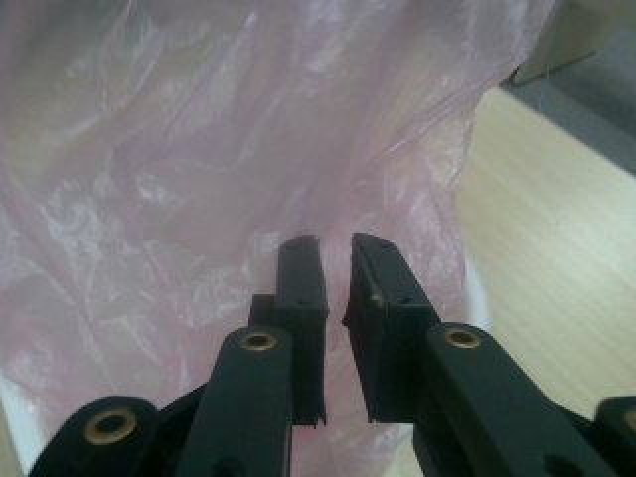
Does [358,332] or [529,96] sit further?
[529,96]

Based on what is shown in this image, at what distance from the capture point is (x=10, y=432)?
0.229 meters

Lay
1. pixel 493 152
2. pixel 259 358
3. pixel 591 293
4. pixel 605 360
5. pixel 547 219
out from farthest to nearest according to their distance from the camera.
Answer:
pixel 493 152
pixel 547 219
pixel 591 293
pixel 605 360
pixel 259 358

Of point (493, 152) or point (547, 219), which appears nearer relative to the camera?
point (547, 219)

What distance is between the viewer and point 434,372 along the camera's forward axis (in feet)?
0.230

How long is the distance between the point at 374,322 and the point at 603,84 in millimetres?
2074

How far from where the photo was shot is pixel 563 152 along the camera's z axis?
427 millimetres

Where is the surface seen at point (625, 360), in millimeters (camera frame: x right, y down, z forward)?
(206, 82, 301)

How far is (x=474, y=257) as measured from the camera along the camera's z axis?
0.338m

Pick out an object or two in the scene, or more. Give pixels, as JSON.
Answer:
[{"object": "bag", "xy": [120, 169]}]

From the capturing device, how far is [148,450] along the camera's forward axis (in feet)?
0.180

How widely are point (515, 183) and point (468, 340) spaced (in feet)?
1.172

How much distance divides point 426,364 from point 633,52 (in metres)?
2.401

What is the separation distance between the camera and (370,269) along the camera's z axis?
0.315 ft

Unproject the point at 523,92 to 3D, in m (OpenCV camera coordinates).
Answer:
(0.763, -0.544, 1.646)

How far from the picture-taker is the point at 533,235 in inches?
14.09

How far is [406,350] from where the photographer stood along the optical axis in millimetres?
80

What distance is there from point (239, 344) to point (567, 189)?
1.330 feet
